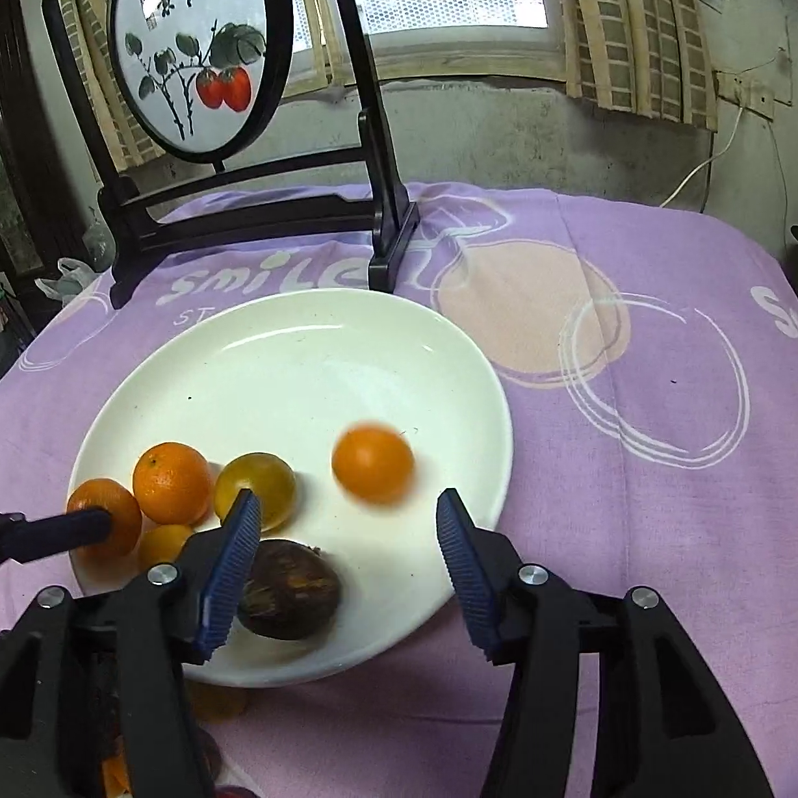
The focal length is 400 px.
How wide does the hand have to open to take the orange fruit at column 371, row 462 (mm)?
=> Looks like 38 millimeters.
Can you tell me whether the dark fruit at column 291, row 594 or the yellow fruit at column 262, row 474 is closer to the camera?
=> Closer: the dark fruit
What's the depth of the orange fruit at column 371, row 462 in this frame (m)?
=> It's 0.177 meters away.
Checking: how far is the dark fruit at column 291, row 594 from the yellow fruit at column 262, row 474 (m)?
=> Just about 0.057 meters.
